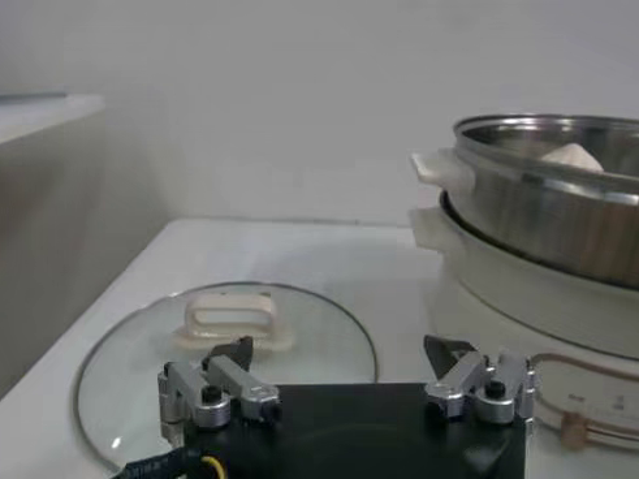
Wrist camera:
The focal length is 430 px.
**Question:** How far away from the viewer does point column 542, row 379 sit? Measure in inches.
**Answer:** 12.9 inches

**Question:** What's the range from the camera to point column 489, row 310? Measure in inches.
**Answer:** 13.7 inches

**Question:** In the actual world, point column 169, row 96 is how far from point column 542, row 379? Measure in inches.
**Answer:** 24.7 inches

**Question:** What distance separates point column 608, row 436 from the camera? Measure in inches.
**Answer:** 12.5 inches

